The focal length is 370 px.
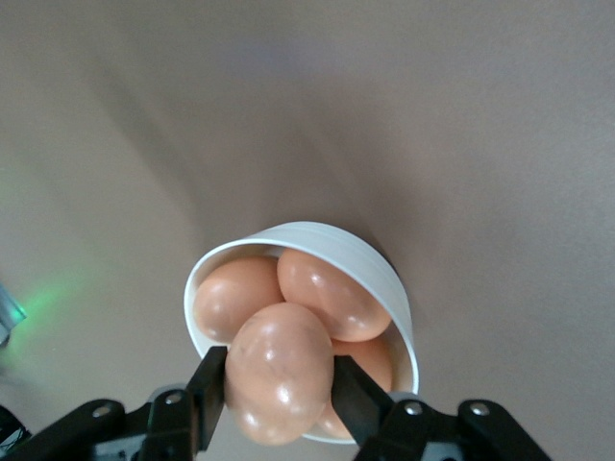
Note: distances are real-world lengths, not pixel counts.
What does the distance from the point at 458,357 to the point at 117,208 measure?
23.2 cm

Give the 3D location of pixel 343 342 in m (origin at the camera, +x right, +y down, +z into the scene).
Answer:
(0.016, 0.053, 0.179)

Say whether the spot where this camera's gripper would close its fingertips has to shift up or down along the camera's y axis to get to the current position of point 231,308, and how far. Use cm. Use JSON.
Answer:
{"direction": "up", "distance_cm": 2.4}

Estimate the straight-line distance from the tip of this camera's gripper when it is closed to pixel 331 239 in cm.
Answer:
6.0

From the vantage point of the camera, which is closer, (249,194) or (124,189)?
(249,194)

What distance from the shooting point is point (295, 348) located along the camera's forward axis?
0.15m

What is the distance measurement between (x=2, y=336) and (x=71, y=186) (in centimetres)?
27.8

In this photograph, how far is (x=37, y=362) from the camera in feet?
1.39

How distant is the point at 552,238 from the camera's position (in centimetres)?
15.2

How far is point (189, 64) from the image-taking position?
0.599 feet

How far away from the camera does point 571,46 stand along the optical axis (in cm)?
12.3

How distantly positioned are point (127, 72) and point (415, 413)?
0.21m

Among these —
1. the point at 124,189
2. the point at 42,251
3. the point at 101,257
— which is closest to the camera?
the point at 124,189

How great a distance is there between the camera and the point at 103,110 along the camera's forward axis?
8.59 inches

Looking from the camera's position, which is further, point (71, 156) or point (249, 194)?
point (71, 156)

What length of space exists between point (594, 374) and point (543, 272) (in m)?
0.06

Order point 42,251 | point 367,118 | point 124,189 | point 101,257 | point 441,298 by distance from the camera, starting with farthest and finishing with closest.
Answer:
point 42,251, point 101,257, point 124,189, point 441,298, point 367,118

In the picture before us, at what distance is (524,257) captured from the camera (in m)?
0.16

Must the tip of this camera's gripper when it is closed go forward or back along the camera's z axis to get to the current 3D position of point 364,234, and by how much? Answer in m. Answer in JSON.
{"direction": "forward", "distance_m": 0.021}

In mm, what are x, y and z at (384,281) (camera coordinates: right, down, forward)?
(33, 22, 166)

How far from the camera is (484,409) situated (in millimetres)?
105

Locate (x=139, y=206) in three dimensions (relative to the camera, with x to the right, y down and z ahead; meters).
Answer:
(-0.111, -0.016, 0.242)

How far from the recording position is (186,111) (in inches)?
7.68

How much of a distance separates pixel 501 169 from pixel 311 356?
10.7 centimetres

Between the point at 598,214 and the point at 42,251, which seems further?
the point at 42,251

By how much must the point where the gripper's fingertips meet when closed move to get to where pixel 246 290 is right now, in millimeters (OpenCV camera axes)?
(-19, -32, 10)
